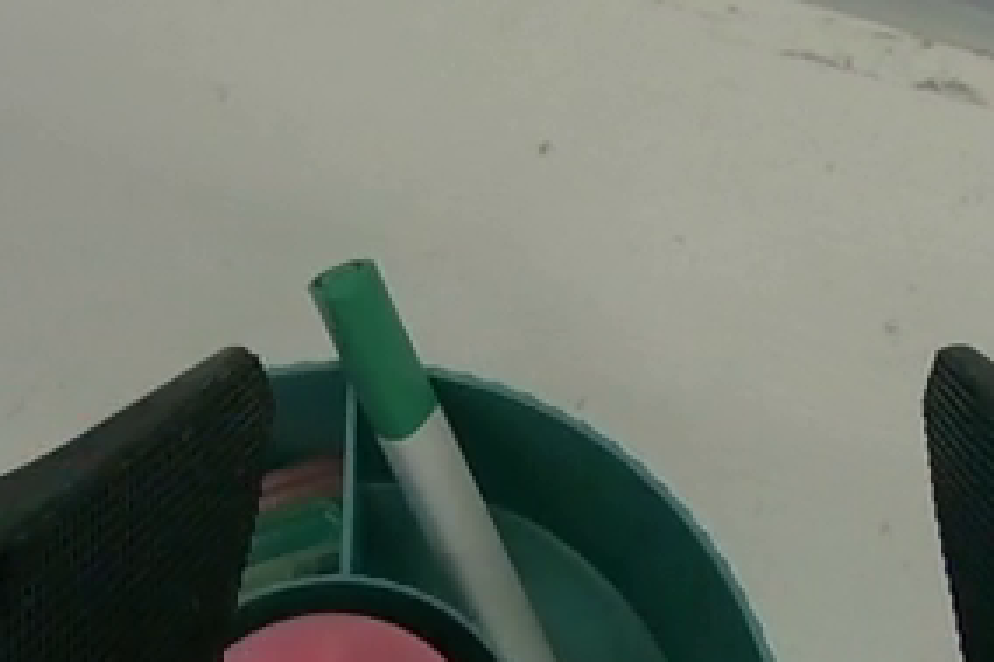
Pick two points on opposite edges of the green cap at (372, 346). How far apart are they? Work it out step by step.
Real span ~ 3.1 cm
Edge pixels: (337, 266), (411, 432)
Apparent span = sqrt((411 - 337)**2 + (432 - 266)**2) = 182 px
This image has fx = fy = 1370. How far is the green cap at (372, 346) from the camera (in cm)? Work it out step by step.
Distance from the camera = focal length * real span / apparent span = 1370 * 3.1 / 182 = 23.3 cm
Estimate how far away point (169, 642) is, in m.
0.12
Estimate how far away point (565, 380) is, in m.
0.35
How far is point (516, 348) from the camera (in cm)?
35.1
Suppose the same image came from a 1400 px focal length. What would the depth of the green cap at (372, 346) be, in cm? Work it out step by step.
Distance from the camera = focal length * real span / apparent span = 1400 * 3.1 / 182 = 23.8 cm
